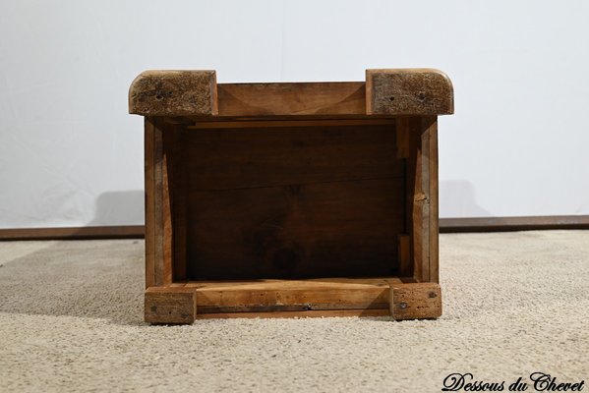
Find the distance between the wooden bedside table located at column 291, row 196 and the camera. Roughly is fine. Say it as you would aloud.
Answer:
one hundred eighteen centimetres
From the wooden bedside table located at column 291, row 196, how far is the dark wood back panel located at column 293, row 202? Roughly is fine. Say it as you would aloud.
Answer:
one centimetre
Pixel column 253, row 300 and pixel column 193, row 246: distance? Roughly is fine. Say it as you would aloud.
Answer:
sixteen centimetres
